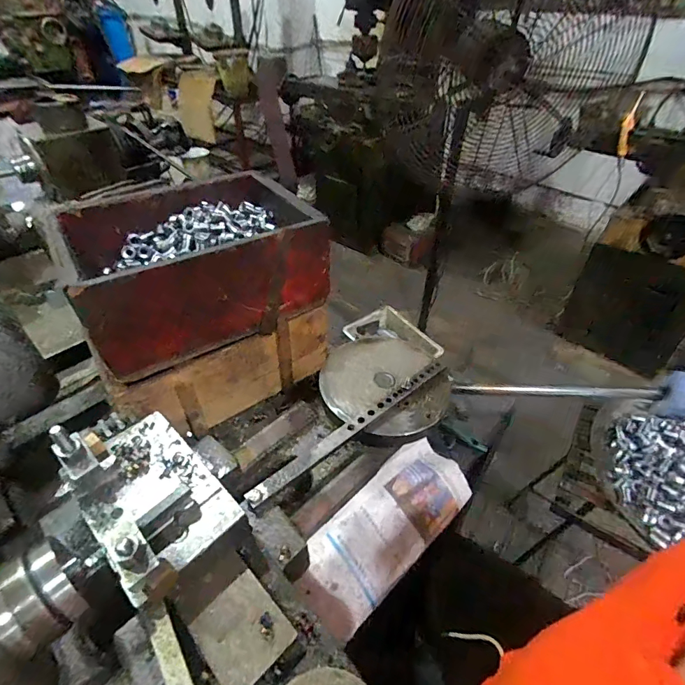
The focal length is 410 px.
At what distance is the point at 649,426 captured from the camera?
753mm

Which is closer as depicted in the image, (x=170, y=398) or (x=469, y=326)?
(x=170, y=398)

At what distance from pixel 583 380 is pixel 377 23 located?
76.56 inches

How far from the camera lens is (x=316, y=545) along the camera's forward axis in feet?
1.76

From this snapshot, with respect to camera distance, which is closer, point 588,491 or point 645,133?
point 588,491

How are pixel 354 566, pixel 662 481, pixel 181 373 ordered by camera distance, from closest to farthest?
pixel 354 566 < pixel 181 373 < pixel 662 481

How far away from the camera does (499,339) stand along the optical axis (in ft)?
6.41

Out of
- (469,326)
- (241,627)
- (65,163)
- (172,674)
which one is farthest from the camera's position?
(469,326)

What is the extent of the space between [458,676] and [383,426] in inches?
12.29

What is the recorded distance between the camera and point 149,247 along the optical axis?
2.177ft

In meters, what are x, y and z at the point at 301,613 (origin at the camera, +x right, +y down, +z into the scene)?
(-0.038, 0.254, 0.384)

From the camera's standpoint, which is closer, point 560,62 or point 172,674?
point 172,674

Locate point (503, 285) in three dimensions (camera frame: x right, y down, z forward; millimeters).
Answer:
(940, -332, 2393)

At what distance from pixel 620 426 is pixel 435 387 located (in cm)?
43.6

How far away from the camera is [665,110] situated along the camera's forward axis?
6.353ft

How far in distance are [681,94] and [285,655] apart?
2844 mm

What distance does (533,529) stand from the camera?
125.8cm

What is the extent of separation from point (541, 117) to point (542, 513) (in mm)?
1324

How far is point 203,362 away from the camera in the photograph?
61.5 cm

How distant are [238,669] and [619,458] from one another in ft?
2.27

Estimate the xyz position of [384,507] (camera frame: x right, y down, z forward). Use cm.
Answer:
(6.0, 23.4, 58.1)

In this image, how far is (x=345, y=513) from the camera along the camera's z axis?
564mm

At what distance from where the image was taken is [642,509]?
2.134 ft
